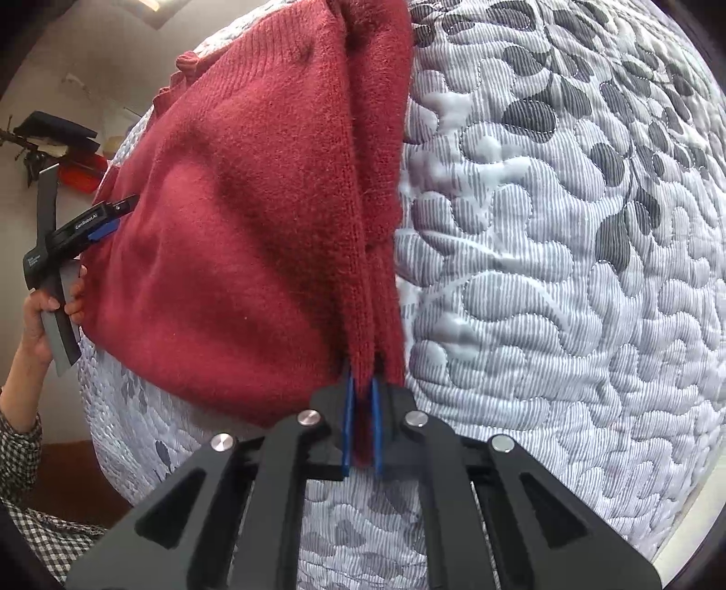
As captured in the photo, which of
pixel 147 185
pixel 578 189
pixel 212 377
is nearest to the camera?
pixel 578 189

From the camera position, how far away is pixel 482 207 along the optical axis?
0.328 feet

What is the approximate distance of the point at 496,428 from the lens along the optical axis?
9.7 cm

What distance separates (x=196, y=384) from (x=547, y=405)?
0.627 feet

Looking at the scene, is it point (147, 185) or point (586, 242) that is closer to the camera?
point (586, 242)

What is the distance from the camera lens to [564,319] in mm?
88

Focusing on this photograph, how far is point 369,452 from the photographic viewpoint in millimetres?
108

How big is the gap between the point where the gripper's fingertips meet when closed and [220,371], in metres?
0.09

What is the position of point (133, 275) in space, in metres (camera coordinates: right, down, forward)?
(-0.224, -0.021, 0.201)

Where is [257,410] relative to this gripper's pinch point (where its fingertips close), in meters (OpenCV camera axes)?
(-0.058, 0.023, 0.003)

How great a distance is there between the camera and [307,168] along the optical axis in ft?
0.38

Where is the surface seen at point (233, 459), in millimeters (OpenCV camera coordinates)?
(-36, 45, 61)

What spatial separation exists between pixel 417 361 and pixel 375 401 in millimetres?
27

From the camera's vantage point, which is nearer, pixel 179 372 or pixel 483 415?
pixel 483 415

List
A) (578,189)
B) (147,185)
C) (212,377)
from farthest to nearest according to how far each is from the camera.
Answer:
(147,185) → (212,377) → (578,189)

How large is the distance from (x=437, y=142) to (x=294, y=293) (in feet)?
0.31

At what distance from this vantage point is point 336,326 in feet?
0.40

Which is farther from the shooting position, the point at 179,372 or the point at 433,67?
the point at 179,372

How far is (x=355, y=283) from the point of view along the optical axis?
108 millimetres

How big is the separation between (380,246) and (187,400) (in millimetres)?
162

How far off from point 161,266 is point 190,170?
2.99 inches

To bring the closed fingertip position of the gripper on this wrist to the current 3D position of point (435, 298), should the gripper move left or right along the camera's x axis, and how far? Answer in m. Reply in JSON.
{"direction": "right", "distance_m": 0.027}

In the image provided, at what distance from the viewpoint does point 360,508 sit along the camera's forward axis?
0.376ft

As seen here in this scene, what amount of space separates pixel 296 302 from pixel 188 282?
0.09 meters

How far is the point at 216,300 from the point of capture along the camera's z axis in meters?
0.14

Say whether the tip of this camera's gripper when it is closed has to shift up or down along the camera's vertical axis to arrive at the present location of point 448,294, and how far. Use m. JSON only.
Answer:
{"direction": "up", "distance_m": 0.038}

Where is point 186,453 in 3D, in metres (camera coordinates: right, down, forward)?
(-0.143, 0.125, 0.165)
